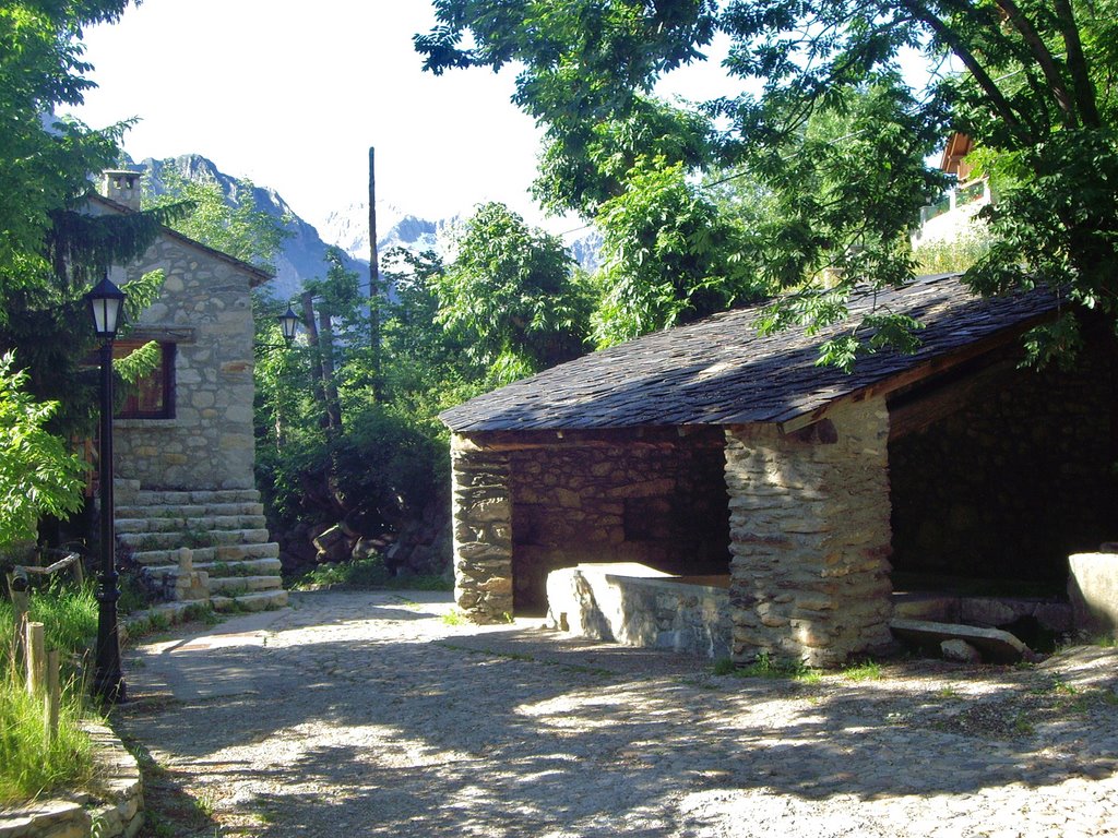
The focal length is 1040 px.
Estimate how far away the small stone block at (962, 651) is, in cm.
687.5
